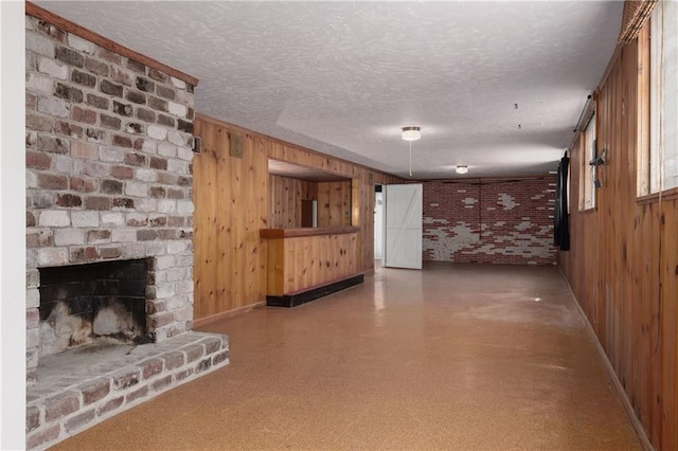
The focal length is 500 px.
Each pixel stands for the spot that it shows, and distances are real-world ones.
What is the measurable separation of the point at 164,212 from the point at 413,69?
2.09 metres

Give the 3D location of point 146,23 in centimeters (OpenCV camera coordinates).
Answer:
(-110, -116, 288)

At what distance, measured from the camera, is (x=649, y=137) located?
264 cm

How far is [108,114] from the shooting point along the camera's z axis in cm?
319

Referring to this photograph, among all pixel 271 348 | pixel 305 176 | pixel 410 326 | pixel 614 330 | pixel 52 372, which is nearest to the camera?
pixel 52 372

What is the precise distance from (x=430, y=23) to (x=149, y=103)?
1.98 meters

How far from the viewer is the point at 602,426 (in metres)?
2.72

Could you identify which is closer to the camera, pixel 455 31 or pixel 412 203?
pixel 455 31

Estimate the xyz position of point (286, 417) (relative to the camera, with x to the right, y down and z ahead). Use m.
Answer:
(-0.30, 1.09, 2.83)

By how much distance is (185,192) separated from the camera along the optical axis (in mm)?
3859

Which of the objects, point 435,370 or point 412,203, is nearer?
point 435,370

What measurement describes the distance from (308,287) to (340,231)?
146cm

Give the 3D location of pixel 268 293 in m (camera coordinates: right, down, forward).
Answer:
(-0.93, 0.90, 6.64)

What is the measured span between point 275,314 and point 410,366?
99.0 inches

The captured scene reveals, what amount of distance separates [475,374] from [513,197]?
381 inches

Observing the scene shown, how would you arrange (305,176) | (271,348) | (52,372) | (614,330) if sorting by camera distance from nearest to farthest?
1. (52,372)
2. (614,330)
3. (271,348)
4. (305,176)

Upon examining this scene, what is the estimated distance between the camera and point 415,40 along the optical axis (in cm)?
310

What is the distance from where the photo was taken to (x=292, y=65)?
11.9 ft

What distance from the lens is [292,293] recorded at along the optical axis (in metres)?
6.64

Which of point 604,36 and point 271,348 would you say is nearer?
point 604,36

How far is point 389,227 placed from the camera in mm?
11648

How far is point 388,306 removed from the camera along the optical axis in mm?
6438

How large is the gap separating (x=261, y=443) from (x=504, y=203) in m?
11.2
